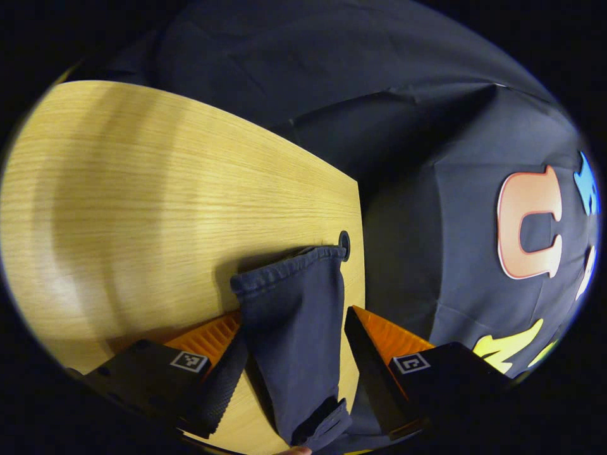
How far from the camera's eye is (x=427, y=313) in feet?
1.200

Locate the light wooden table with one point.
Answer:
(143, 208)

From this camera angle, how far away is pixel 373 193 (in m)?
0.449

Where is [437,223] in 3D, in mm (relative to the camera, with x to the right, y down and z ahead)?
(286, -11, 364)

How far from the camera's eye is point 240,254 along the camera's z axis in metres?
0.140

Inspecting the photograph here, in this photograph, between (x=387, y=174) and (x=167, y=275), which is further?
(x=387, y=174)

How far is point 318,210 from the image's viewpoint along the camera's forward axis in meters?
0.260

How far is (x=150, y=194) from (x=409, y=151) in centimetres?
47.9

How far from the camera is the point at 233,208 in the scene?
13.8 centimetres

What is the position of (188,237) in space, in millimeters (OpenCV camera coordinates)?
(-68, 6, 106)

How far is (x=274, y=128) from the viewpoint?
1.622 ft

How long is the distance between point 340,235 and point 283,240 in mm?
151

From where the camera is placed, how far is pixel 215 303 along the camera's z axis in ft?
0.377

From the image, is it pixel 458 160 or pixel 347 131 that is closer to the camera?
pixel 458 160

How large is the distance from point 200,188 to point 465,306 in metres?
0.534

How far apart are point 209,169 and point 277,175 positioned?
3.09 inches

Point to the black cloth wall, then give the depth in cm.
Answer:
[441, 240], 36.0 cm

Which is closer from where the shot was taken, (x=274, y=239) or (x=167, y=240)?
(x=167, y=240)

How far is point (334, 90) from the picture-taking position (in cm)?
35.9
